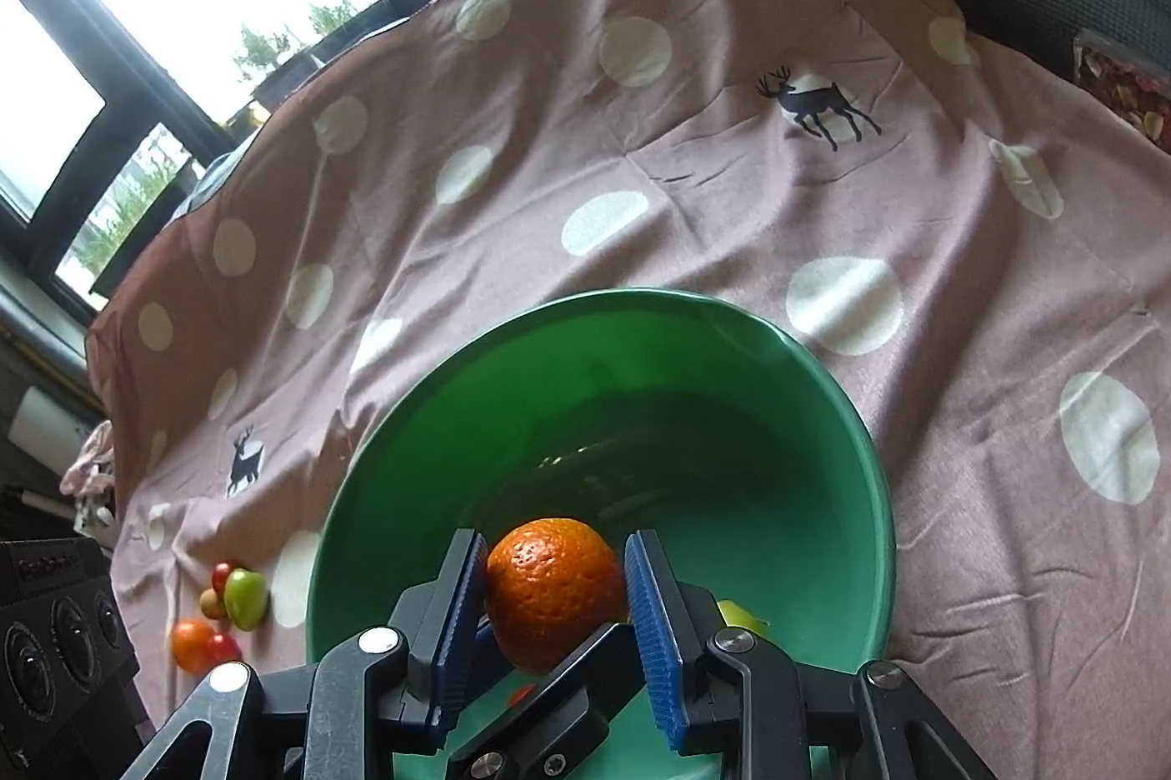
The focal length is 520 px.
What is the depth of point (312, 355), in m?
0.458
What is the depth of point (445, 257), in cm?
42.0
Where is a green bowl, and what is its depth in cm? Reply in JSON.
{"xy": [618, 410], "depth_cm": 23.7}
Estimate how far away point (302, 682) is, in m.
0.070
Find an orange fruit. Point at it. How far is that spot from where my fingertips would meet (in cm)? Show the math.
Where the fingertips would meet: at (563, 554), depth ~ 12.9 cm
Orange fruit: at (553, 576), depth ~ 12.4 cm
Forward = object depth - fingertip depth = 12.4 - 12.9 = -0.5 cm
Right of the fingertips ~ -0.3 cm
Down from the fingertips ~ 0.4 cm
Total distance = sqrt(forward**2 + right**2 + down**2) = sqrt((-0.5)**2 + (-0.3)**2 + 0.4**2) = 0.7 cm
